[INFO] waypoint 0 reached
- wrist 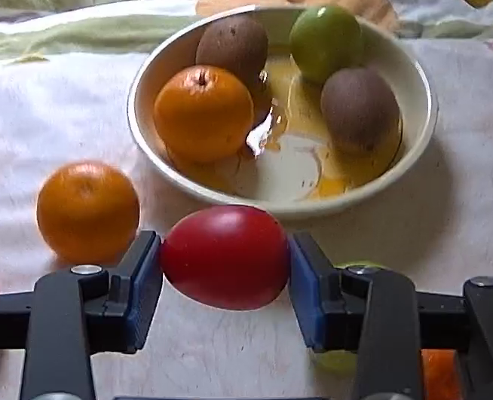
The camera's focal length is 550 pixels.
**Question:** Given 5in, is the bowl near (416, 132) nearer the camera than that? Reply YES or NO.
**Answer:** NO

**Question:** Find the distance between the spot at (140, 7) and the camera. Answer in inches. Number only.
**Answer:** 30.8

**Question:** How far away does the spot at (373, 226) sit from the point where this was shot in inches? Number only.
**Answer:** 13.1

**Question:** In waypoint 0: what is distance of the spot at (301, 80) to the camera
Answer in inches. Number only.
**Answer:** 16.1

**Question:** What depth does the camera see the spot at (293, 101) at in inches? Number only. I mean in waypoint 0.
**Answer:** 15.5

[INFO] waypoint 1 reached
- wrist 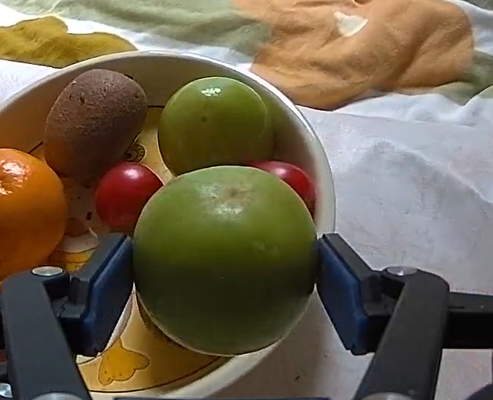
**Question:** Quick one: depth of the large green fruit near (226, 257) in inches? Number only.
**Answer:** 5.0

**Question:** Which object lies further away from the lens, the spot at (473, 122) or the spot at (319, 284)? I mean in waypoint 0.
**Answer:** spot at (473, 122)

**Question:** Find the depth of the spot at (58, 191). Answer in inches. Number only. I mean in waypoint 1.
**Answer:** 10.1

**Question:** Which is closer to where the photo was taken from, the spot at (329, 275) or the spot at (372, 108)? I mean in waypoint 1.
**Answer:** spot at (329, 275)

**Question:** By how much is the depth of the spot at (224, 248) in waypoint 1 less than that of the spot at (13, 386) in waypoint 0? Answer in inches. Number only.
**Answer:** 5.8

